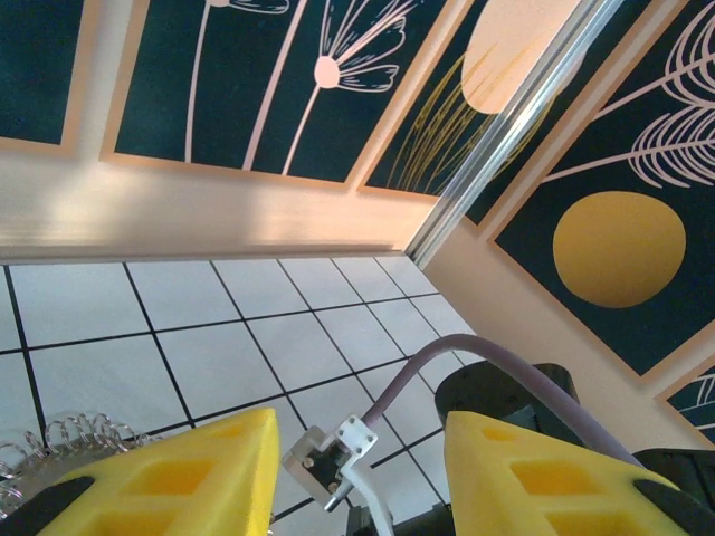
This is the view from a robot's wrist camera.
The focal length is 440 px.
- the surface at <711, 198> camera range: 581 mm
- the surface at <599, 364> camera range: 683 mm
- the surface at <634, 120> camera range: 636 mm
- the surface at <601, 280> camera range: 676 mm
- the surface at <39, 84> camera range: 341 mm
- the surface at <349, 59> camera range: 492 mm
- the surface at <146, 66> depth: 377 mm
